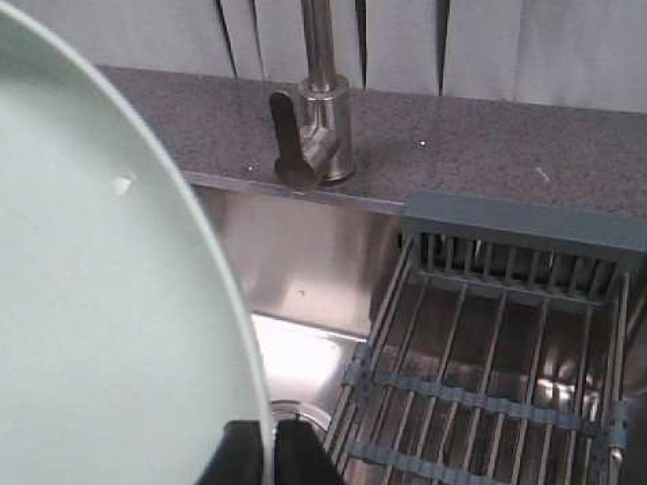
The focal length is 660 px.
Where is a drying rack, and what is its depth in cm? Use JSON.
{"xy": [477, 437], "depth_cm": 51.8}
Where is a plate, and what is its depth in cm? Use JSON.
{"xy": [50, 357], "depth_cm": 15.3}
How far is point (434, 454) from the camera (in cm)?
51.7
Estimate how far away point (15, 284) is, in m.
0.15
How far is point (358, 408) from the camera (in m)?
0.51
